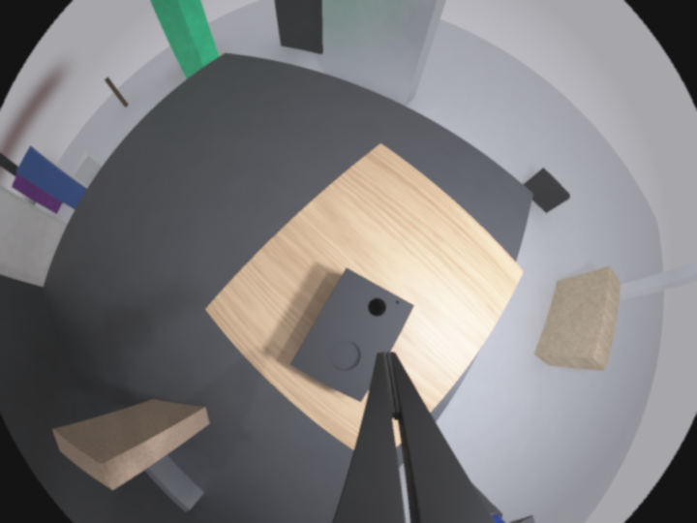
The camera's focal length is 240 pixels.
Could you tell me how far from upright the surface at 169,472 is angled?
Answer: 0°.
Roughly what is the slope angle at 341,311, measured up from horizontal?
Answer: 0°.
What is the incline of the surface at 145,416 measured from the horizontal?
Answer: 90°.
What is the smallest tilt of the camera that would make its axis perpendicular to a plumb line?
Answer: 76°.
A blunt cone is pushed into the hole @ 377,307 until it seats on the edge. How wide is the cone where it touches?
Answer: 0.9 in.
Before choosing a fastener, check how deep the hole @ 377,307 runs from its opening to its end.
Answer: 1.6 in.
